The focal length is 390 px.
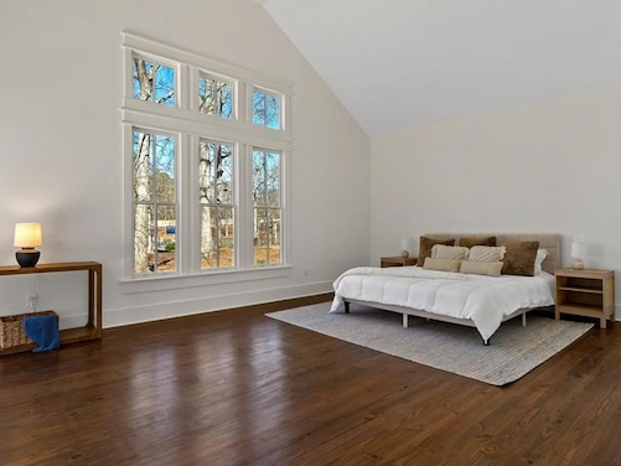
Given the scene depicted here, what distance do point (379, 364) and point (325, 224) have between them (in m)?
3.80

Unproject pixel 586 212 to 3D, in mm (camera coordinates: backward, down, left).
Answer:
(-4738, -256, -3487)

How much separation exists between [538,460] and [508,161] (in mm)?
4639

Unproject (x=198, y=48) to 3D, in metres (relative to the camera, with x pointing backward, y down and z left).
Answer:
(-5.22, -2.41, 1.45)

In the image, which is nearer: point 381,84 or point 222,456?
point 222,456

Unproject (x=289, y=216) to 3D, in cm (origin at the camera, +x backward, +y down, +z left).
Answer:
(-622, -26, 33)

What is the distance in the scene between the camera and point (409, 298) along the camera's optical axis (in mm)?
4126

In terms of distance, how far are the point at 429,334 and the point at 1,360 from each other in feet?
13.0

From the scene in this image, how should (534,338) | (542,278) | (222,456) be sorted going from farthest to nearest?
(542,278)
(534,338)
(222,456)

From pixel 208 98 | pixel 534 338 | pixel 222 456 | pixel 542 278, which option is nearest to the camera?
pixel 222 456

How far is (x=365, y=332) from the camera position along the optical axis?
4116 millimetres

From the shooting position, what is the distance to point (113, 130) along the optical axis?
4.55 metres

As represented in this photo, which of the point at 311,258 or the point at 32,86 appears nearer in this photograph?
the point at 32,86

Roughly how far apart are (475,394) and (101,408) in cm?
242

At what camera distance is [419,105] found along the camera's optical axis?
6.25 meters

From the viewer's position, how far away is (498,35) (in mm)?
4593

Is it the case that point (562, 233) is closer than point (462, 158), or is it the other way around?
point (562, 233)

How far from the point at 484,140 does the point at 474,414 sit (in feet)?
15.1

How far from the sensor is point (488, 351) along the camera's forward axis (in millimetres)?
3404

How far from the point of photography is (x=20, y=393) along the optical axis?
9.01ft

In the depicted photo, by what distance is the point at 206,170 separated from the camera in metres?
5.40

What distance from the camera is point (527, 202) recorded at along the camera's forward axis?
530cm

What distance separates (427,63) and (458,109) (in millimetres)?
941
